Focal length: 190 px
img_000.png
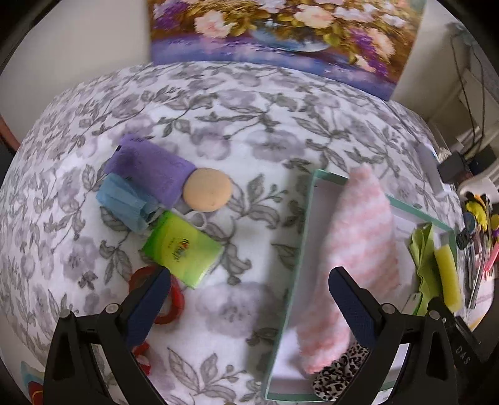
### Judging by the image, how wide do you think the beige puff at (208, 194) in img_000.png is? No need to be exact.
5 centimeters

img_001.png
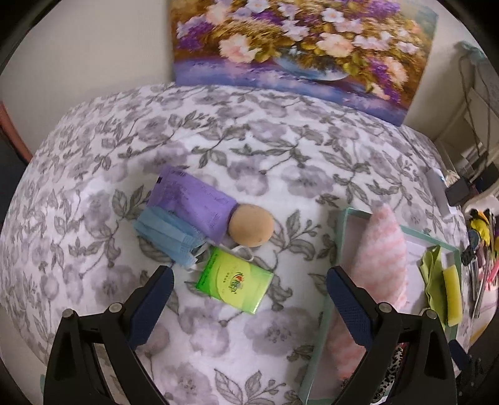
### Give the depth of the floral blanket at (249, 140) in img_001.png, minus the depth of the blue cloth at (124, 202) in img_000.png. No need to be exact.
12 centimeters

